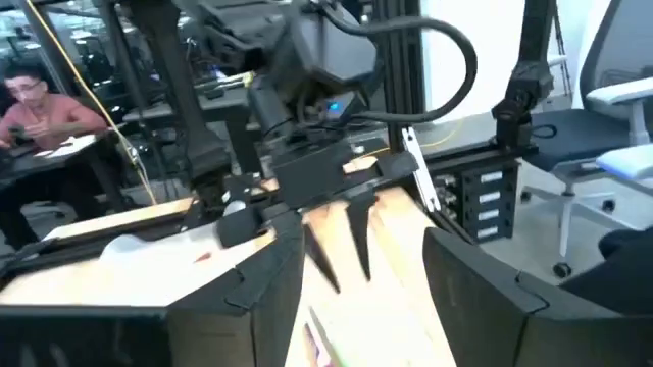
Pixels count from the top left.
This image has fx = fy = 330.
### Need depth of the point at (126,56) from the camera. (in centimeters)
About 101 centimeters.

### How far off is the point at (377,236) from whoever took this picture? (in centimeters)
About 51 centimeters.

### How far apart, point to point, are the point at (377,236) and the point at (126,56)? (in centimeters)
About 99 centimeters.

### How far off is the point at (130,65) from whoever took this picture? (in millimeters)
About 1025 millimeters.

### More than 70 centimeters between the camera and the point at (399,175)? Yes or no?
No.

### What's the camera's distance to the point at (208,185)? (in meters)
About 0.57 meters.

